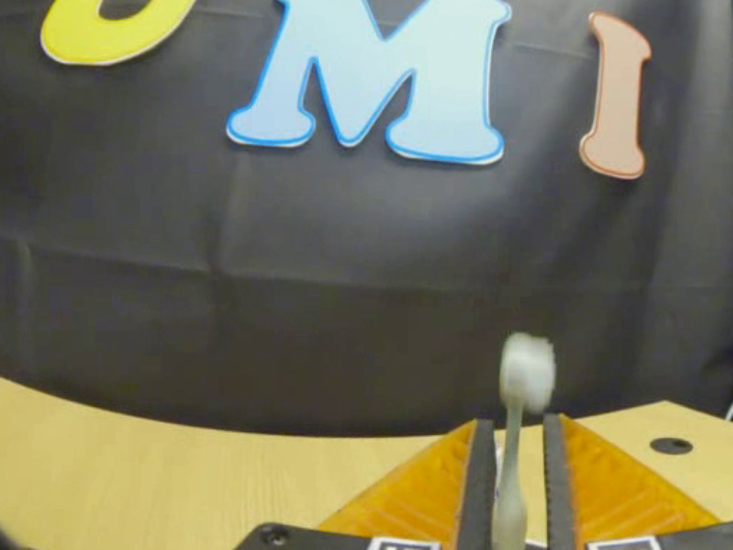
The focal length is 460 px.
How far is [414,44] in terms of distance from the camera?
673 mm

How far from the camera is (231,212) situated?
640 millimetres

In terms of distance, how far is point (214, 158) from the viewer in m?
0.63

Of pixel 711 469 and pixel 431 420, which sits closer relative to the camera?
pixel 711 469

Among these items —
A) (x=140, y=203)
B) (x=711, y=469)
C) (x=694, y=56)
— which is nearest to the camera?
(x=711, y=469)

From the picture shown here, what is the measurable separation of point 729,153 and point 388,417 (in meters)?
1.05

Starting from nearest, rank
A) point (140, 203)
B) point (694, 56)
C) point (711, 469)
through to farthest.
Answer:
point (711, 469) < point (140, 203) < point (694, 56)

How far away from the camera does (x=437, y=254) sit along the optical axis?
2.286ft

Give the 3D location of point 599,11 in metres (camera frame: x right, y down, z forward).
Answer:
(0.465, -0.658, 0.720)

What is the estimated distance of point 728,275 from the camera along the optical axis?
82.0 centimetres

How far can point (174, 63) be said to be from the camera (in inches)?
23.90

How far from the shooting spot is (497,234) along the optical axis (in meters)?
0.71

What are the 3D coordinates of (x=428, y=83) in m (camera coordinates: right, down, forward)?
(0.087, -0.360, 0.681)

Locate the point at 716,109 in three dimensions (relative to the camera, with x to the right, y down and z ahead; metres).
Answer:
(0.838, -0.461, 0.778)

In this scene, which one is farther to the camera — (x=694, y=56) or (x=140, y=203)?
(x=694, y=56)

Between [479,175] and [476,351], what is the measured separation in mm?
333

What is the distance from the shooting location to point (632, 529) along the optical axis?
6.1 cm

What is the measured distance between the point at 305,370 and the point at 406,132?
443 mm

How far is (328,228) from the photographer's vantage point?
0.67 m

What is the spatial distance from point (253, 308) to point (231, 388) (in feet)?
0.47

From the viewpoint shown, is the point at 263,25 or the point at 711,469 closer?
the point at 711,469

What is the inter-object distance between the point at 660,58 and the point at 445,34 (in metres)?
0.56

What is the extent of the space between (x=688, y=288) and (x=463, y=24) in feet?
2.64
